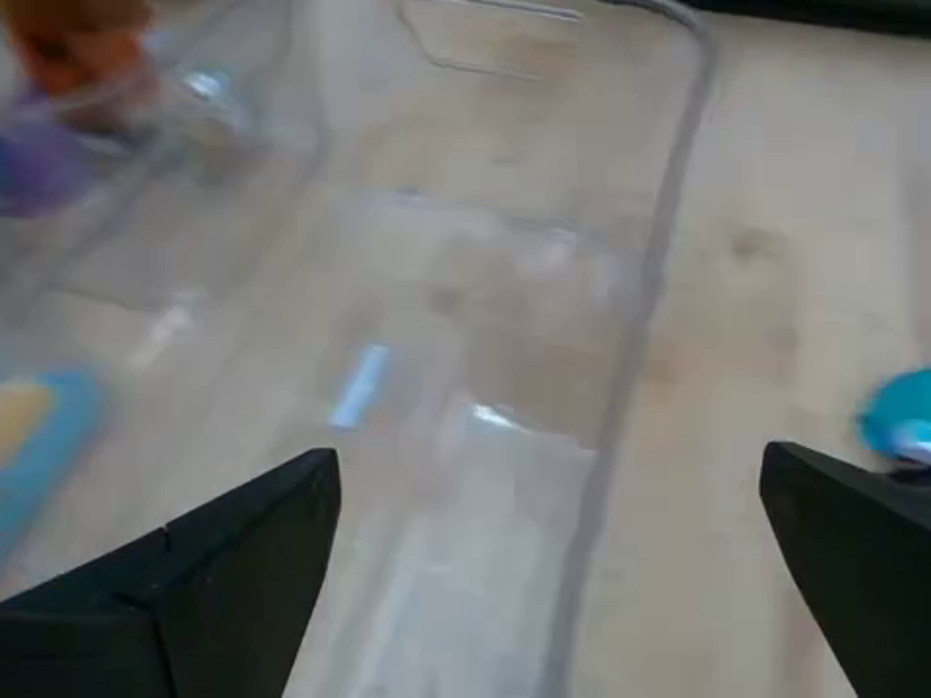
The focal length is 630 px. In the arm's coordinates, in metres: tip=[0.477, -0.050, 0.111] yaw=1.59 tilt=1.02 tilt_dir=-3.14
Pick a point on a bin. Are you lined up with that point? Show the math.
Bin: pixel (503, 291)
Where the gripper would land if it went straight down: (513, 636)
Error right in the image ≈ -0.001 m
Error up in the image ≈ 0.144 m
Image right, in the arm's axes = (cos(yaw), sin(yaw)) = (cos(1.59), sin(1.59)) = (-0.019, 1.000)
Image up, in the arm's axes = (-sin(yaw), cos(yaw)) = (-1.000, -0.019)
Move = error right × image right + error up × image up = -0.001 × (-0.019, 1.000) + 0.144 × (-1.000, -0.019) = (-0.144, -0.004) m
Goal = tip + move = (0.477, -0.050) + (-0.144, -0.004) = (0.333, -0.054) m
Distance to move = √((-0.144)² + (-0.004)²) = 0.144 m
Lined up (within 0.02 m)? 0.144 ≥ 0.02, so no
